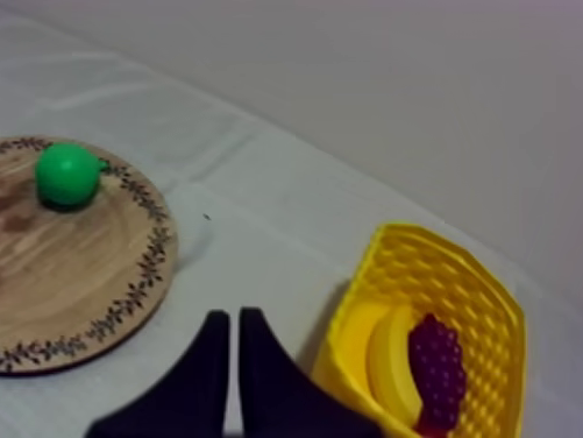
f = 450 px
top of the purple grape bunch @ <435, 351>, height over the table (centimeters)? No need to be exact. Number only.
5
